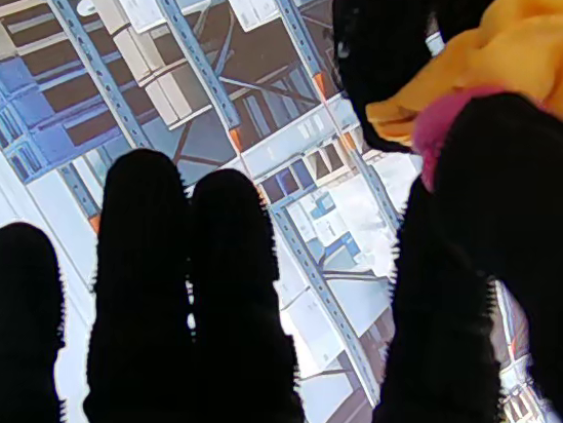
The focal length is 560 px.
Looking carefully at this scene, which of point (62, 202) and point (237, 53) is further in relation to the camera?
point (237, 53)

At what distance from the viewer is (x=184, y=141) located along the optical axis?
0.51 m

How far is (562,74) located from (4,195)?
398 mm

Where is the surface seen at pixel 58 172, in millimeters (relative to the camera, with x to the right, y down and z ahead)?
(-178, -31, 435)

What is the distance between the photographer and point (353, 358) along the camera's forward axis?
24.59 inches

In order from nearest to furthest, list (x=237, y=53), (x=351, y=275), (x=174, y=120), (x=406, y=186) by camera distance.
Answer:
(x=174, y=120)
(x=237, y=53)
(x=351, y=275)
(x=406, y=186)

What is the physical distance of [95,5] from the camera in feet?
1.55

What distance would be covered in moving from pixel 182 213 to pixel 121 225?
1.2 cm

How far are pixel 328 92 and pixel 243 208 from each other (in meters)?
0.55

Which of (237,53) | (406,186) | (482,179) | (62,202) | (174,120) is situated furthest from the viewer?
(406,186)

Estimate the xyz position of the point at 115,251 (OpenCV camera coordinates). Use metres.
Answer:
(-0.032, 0.008, 0.105)

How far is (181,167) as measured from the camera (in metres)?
0.51

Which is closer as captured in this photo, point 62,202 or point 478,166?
point 478,166

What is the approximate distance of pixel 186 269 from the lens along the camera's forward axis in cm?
11.0

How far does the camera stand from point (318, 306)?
1.965ft

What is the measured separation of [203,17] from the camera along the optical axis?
545 mm

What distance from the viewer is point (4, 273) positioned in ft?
0.35

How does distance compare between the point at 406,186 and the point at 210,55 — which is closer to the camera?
the point at 210,55

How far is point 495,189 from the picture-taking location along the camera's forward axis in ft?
0.26

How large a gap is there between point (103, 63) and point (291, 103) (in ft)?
0.70

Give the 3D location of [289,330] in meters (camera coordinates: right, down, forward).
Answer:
(0.007, 0.121, 0.571)

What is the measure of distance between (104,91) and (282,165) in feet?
0.66

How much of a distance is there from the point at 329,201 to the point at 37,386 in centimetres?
53.4
